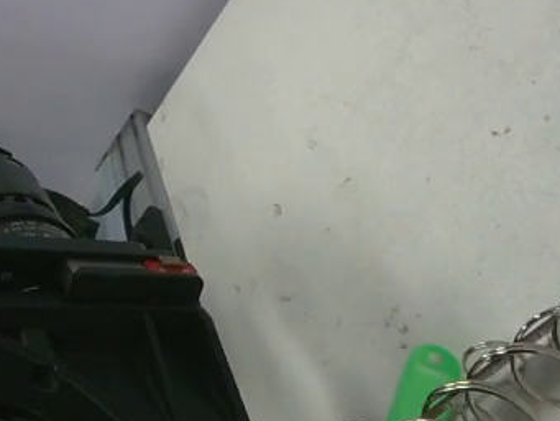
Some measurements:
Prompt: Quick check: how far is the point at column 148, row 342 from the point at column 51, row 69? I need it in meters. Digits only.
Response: 0.565

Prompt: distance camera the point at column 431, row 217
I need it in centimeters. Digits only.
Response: 31.0

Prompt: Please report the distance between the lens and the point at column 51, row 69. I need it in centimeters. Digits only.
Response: 68.7

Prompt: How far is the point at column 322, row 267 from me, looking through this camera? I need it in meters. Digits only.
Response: 0.360

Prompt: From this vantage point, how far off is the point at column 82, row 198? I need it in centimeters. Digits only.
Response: 77.4

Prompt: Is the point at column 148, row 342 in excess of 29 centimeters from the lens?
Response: Nope.

